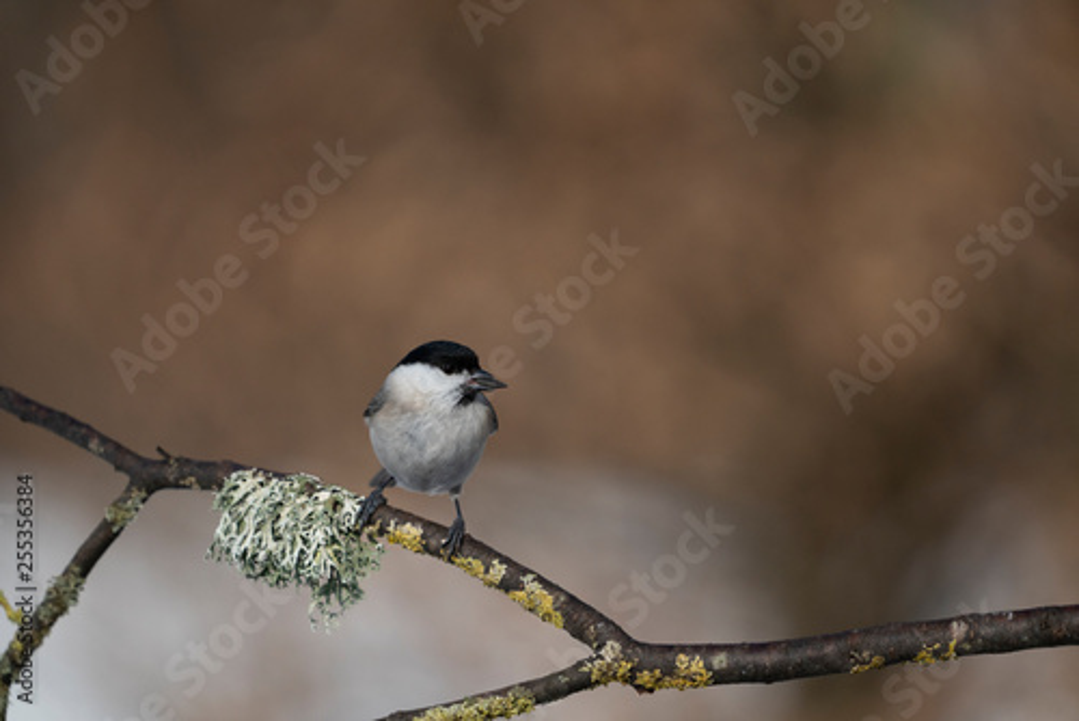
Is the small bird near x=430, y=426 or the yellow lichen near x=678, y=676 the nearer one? the yellow lichen
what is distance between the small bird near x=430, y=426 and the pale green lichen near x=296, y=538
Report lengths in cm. approx. 8.9 centimeters
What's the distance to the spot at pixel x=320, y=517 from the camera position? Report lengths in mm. approx. 684 millimeters
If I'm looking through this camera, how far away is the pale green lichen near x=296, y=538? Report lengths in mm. approx. 681 millimeters
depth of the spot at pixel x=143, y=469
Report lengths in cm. approx. 68.6 centimeters
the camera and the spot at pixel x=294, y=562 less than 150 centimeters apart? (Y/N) Y
